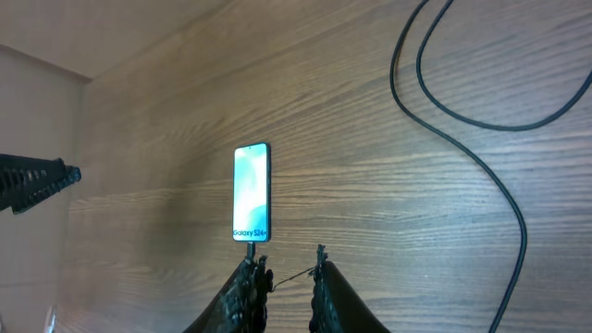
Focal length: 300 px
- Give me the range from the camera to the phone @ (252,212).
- 483 millimeters
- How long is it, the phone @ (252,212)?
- 157 millimeters
